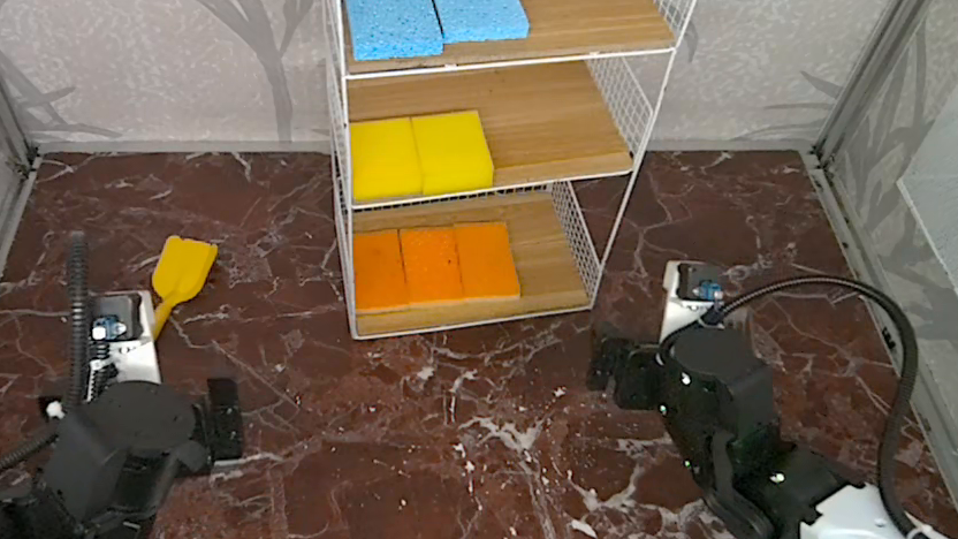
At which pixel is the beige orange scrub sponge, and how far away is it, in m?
(392, 266), 1.068 m
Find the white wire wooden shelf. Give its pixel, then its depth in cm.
(503, 38), 74.4 cm
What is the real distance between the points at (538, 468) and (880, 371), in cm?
43.9
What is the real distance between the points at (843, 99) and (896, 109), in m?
0.076
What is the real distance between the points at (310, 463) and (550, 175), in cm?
40.9
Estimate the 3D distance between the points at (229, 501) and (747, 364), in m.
0.551
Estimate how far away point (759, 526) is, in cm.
60.3
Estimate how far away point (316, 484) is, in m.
0.922
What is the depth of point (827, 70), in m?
1.195
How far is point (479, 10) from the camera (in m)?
0.752
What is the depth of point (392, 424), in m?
0.961
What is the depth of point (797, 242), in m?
1.135
